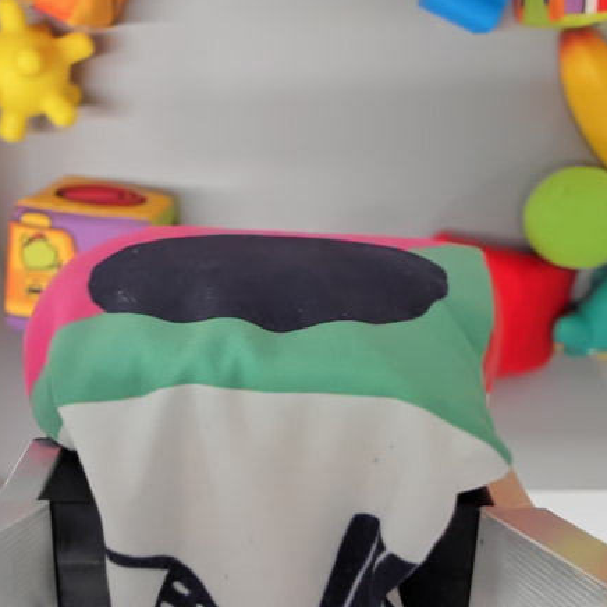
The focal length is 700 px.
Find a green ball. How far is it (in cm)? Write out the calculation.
Pixel: (579, 216)
Edges: (579, 167), (579, 267)
Size in the image = 267 − 167 = 100 px
Real size ≈ 5.9 cm
Distance = focal length × real size ÷ size in the image = 700 × 5.9 ÷ 100 = 41.3 cm
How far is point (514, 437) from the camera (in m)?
0.447
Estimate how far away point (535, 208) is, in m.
0.423
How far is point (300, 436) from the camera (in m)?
0.085
